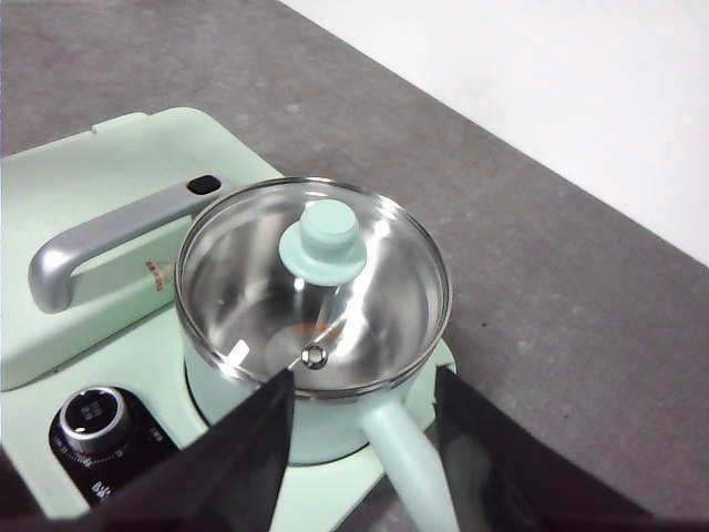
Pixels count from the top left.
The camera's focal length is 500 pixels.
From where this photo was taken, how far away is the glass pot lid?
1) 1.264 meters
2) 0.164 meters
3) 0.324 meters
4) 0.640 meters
3) 0.324 meters
